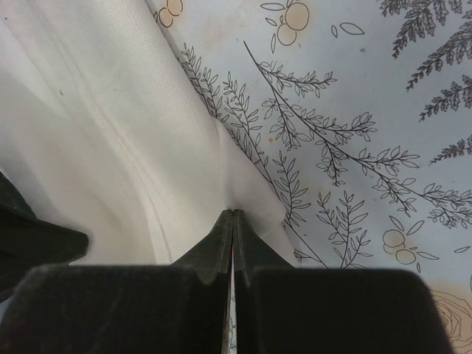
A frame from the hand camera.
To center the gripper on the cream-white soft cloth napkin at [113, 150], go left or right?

Left, I think.

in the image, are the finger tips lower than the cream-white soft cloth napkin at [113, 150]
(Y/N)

Y.

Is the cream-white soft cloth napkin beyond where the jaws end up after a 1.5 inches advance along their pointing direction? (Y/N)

Y

